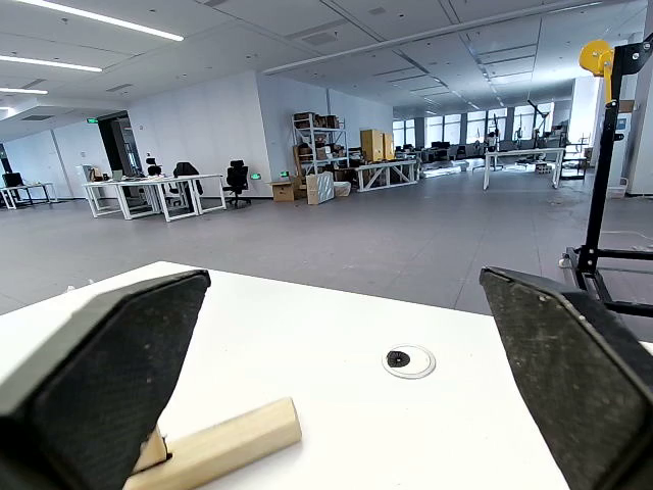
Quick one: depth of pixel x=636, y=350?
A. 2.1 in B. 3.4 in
A
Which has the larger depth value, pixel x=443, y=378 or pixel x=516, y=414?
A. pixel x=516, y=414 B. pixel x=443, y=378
B
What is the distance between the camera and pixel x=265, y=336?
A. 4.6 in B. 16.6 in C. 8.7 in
B
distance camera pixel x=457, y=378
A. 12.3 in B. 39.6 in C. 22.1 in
A
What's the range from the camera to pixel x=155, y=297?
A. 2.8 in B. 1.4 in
A
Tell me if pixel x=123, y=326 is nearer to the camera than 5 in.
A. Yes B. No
A
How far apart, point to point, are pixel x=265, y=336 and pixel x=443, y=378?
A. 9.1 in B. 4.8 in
A
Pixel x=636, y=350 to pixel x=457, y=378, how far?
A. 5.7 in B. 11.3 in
B
